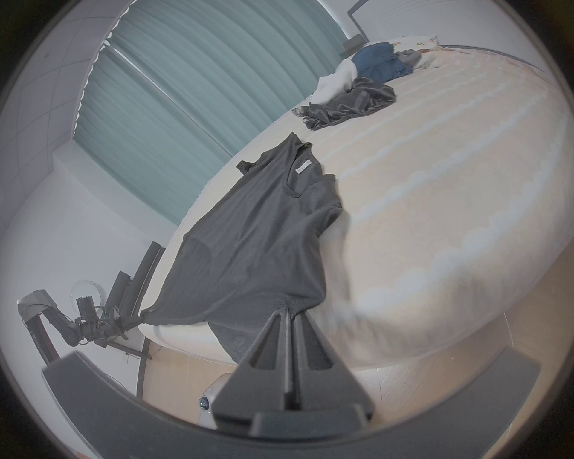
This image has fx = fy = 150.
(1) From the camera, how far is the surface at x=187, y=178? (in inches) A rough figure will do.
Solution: 71 in
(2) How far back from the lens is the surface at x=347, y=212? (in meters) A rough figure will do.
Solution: 0.15 m
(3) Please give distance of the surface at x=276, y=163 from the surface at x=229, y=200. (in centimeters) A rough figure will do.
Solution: 18 cm
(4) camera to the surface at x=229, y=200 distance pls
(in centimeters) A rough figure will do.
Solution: 43 cm
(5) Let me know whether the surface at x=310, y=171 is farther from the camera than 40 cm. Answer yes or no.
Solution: no
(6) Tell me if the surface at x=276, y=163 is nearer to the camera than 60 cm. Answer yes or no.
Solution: yes
